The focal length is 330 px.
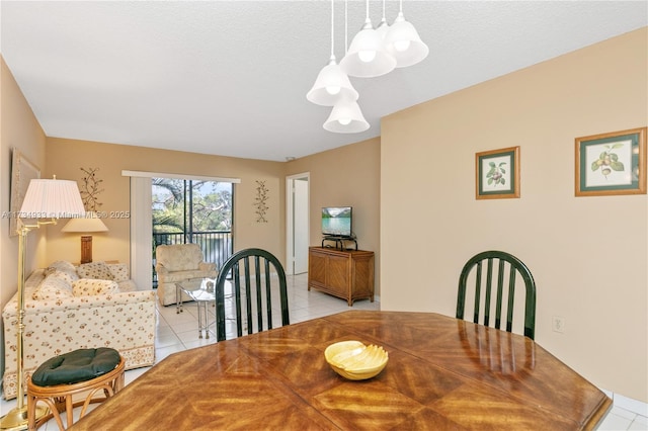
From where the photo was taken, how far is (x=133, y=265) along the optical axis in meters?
5.22

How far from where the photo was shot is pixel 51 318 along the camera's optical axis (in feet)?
7.73

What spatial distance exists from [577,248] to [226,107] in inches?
133

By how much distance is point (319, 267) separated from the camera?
5.34m

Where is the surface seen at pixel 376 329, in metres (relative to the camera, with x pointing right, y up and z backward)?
(0.25, -0.56, -1.59)

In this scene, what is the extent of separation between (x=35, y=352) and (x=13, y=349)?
128 mm

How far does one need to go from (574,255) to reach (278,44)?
8.36ft

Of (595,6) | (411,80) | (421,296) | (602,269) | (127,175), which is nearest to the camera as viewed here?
(595,6)

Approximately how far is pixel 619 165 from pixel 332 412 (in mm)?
2437

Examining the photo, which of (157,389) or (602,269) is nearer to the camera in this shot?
(157,389)

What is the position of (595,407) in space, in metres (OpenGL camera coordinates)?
(0.78, -0.55, -0.94)

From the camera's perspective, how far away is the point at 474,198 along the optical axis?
9.62 ft

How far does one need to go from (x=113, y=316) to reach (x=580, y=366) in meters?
3.49

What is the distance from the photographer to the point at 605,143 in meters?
2.19

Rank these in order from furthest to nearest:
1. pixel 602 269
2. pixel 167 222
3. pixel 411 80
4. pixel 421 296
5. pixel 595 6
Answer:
1. pixel 167 222
2. pixel 421 296
3. pixel 411 80
4. pixel 602 269
5. pixel 595 6

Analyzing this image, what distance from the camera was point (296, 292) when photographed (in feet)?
18.1

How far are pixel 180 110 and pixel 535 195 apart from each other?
352 cm

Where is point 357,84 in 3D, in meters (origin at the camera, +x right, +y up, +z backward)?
(0.29, 1.14, -2.83)

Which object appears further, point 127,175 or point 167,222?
point 167,222

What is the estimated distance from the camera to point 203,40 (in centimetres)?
214

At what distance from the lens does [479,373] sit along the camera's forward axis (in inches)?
44.8

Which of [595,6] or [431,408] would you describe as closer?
[431,408]

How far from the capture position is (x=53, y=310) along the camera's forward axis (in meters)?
2.36
